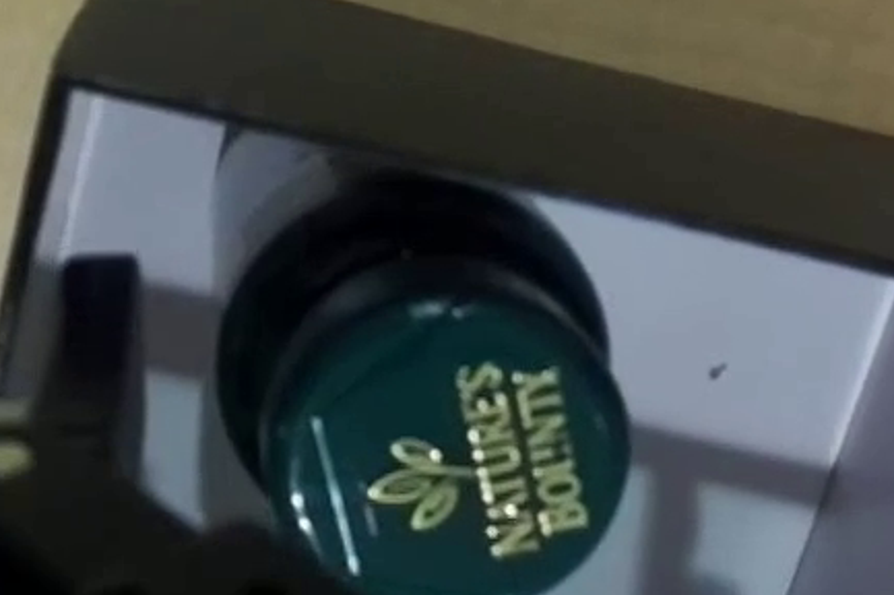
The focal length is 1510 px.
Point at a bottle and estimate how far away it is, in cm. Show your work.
Location: (420, 405)
Opposite edges: (215, 377), (616, 385)
Span in the image = sqrt((616 - 215)^2 + (385 - 377)^2) = 401 px
Real span ≈ 4.7 cm
Distance from the camera = focal length * real span / span in the image = 1510 * 4.7 / 401 = 17.7 cm
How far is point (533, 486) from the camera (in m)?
0.163
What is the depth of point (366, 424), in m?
0.162
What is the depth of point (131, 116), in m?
0.260
